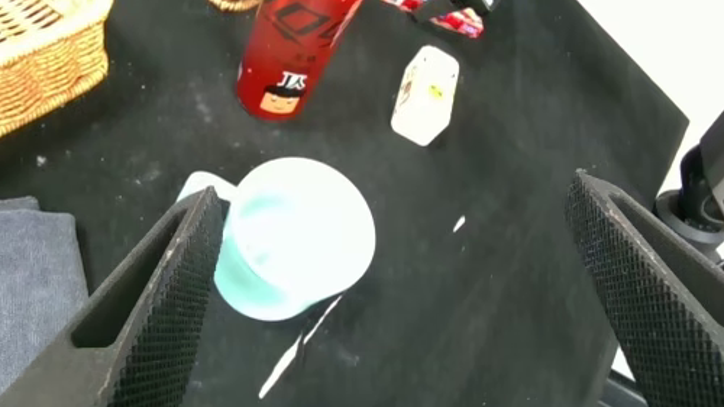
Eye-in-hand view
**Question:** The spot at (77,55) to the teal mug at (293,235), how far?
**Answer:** 18.4cm

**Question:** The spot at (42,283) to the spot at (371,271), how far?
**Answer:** 21.3cm

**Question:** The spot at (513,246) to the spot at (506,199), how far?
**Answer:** 5.1cm

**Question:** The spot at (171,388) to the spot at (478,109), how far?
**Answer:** 46.5cm

